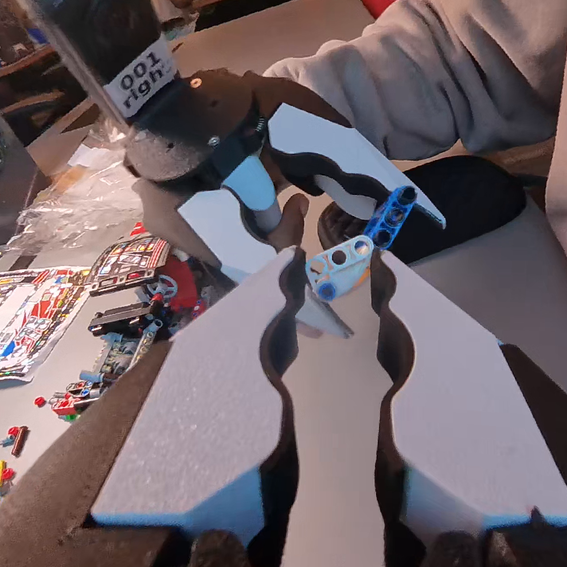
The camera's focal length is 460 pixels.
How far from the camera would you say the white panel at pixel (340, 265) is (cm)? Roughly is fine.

~15 centimeters

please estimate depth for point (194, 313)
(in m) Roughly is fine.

~0.40 meters

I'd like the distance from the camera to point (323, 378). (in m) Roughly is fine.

~0.32 meters

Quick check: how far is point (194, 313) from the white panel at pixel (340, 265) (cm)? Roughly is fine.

~27 centimeters

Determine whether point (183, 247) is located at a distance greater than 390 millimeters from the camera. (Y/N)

N

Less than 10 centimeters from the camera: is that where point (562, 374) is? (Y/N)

N

